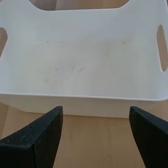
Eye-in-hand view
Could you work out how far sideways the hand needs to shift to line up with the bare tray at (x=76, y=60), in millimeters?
19 mm to the left
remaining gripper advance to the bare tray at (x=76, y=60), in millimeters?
133 mm
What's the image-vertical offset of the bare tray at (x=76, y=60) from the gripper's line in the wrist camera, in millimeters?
12 mm up
